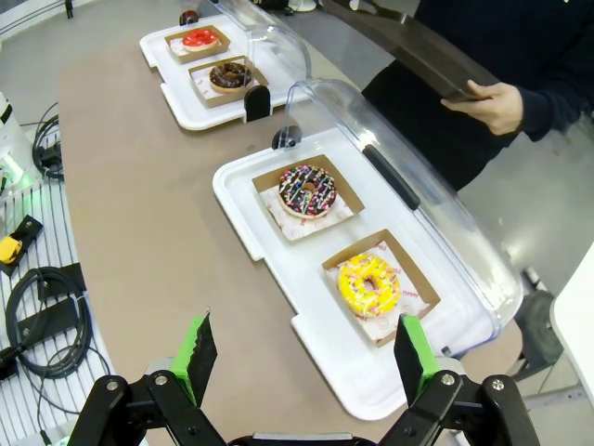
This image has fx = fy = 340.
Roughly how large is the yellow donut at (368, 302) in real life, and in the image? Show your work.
True size ~ 8.9 cm
Opposite edges: (355, 257), (383, 312)
Apparent size = sqrt((383 - 355)**2 + (312 - 257)**2) = 62 px
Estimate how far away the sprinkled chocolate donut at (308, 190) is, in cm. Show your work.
True size ~ 9.0 cm
Opposite edges: (279, 191), (336, 191)
Apparent size = 336 - 279 = 57 px
Depth = focal length * true size / apparent size = 340 * 9.0 / 57 = 53.7 cm
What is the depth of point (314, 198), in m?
0.522
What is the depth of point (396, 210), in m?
0.568
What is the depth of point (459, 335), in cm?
45.2
